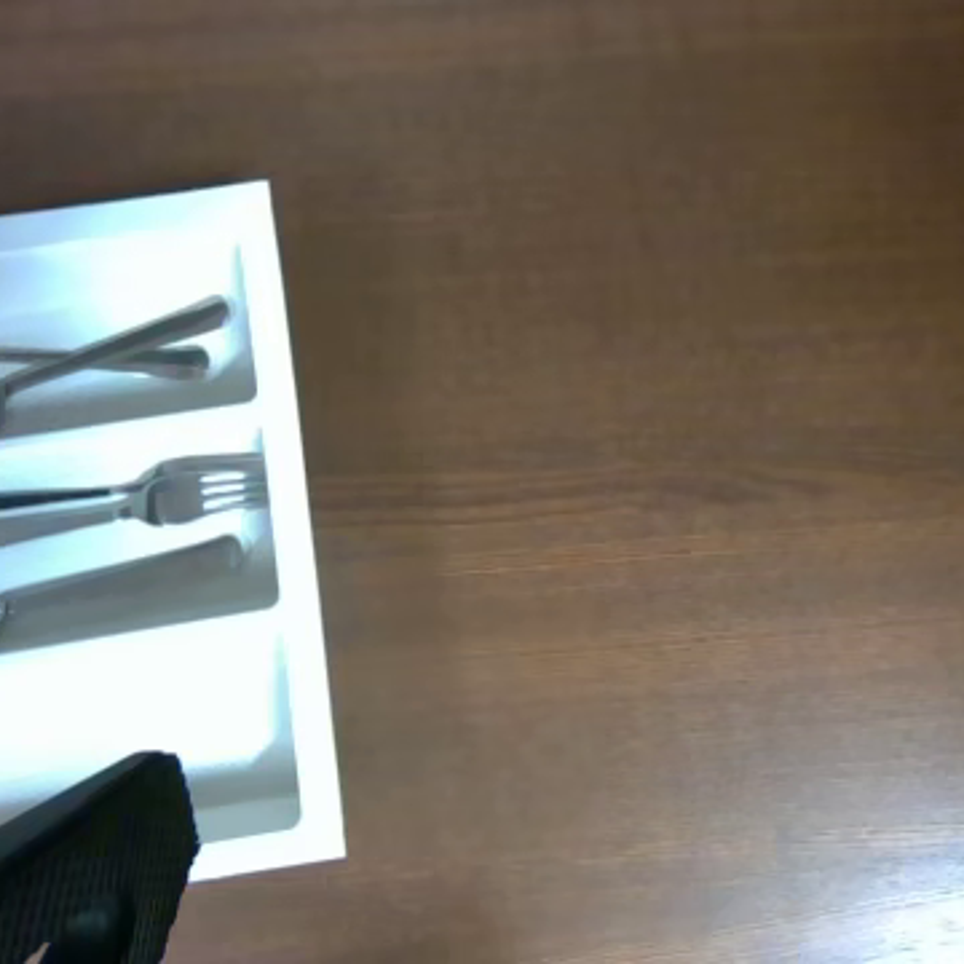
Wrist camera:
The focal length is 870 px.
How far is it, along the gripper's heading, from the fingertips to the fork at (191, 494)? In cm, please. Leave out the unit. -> 34.2
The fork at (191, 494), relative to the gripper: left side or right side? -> left
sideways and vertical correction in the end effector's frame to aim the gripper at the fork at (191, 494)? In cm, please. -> 21.8 to the left, 12.7 down
